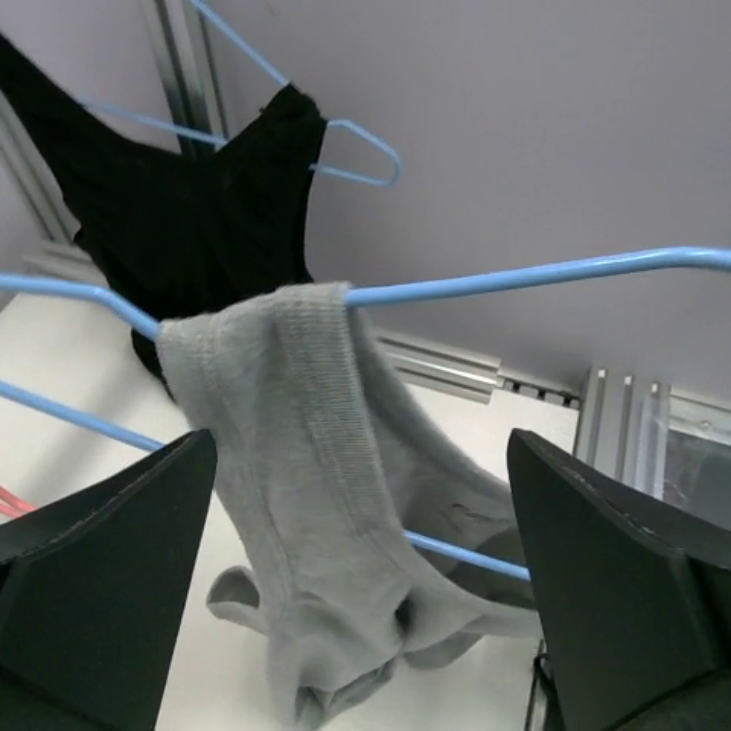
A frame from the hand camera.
If the hand keeps moving straight where it points, how far until the fingertips are level with the black garment @ <188, 236> (inches)?
About 14 inches

What's the sideways correction so the jaws line up with the black garment @ <188, 236> (inches)?
Left: 6 inches

Which way to the cloth @ <296, 351> from the tool tip, left or right?
Left

